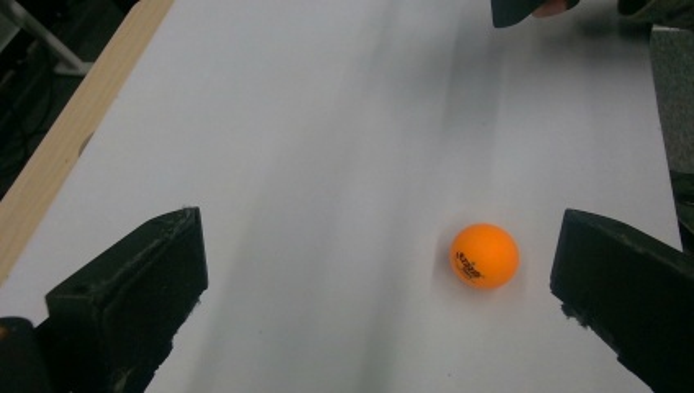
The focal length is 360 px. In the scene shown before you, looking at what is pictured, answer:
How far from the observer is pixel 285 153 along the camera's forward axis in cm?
31.1

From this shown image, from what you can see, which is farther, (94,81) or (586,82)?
(94,81)

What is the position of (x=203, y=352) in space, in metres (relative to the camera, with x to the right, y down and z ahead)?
(-0.101, 0.110, 0.249)

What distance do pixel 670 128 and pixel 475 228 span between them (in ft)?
0.653

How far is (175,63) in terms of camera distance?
1.283ft

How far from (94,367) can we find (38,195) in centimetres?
41.7

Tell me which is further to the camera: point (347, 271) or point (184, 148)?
point (184, 148)

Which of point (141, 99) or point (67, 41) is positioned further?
point (67, 41)

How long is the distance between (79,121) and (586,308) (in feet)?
1.642

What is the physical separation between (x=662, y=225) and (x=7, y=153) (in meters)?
1.957

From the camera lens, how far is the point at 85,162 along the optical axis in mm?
350

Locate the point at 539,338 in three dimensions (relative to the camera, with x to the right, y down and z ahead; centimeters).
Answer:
(11.7, 8.6, 21.5)

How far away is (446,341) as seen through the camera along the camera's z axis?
22.4 cm

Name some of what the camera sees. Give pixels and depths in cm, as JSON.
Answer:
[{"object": "ball", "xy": [483, 254], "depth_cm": 20.5}]

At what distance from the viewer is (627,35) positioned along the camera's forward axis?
0.970ft

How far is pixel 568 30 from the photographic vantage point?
30.9 centimetres

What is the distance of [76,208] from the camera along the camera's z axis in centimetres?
32.7

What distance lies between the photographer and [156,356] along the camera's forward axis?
65 millimetres
